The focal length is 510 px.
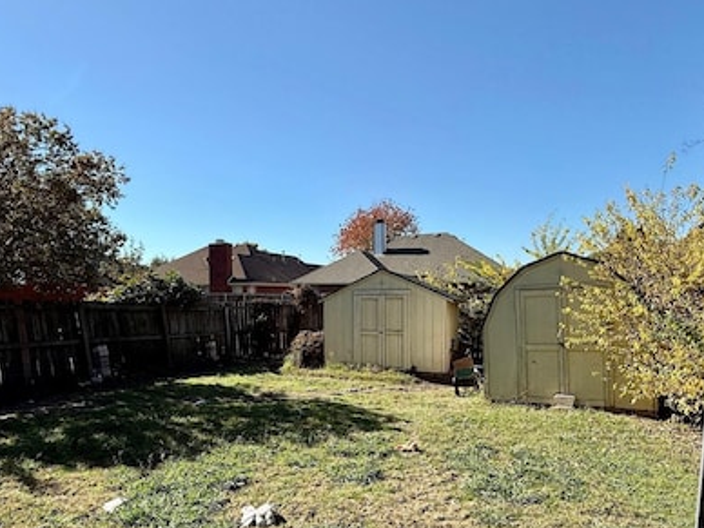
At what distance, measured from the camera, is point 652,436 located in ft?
20.6

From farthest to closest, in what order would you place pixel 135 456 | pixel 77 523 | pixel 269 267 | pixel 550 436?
pixel 269 267 > pixel 550 436 > pixel 135 456 > pixel 77 523

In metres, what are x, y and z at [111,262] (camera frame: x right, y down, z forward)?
(-4.67, 0.02, 9.77)

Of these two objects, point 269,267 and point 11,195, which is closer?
point 11,195

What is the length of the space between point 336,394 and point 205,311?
5985 mm

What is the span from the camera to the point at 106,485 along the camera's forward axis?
14.2 ft

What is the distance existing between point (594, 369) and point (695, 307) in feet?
8.07

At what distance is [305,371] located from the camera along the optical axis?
12.6m

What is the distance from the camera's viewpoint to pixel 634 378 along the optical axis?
7260 millimetres

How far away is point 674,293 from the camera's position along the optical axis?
617 cm

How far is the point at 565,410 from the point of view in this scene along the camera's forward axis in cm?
783

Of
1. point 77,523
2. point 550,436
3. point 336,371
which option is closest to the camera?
point 77,523

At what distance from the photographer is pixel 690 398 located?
5880 mm

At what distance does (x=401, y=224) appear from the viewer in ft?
135

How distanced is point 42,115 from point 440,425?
774cm

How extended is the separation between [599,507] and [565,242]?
9037 millimetres

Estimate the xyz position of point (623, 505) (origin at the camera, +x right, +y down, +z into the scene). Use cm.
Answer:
(216, 194, 396)

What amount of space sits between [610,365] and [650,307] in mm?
1756

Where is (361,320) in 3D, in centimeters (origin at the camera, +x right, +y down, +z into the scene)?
(23, 147, 1259)

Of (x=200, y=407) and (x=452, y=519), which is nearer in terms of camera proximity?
(x=452, y=519)

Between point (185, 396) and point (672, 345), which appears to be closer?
point (672, 345)

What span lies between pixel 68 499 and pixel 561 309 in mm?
7307

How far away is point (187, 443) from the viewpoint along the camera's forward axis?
5.65 meters
